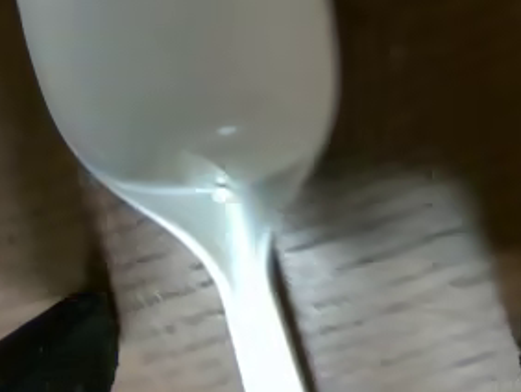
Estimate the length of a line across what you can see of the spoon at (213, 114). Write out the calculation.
Real size: about 3.9 cm
Edge pixels: (65, 138), (335, 96)
Size in pixels = sqrt((335 - 65)^2 + (138 - 96)^2) = 273 px
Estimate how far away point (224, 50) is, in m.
0.08
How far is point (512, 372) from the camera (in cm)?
10.3
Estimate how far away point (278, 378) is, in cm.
10.3
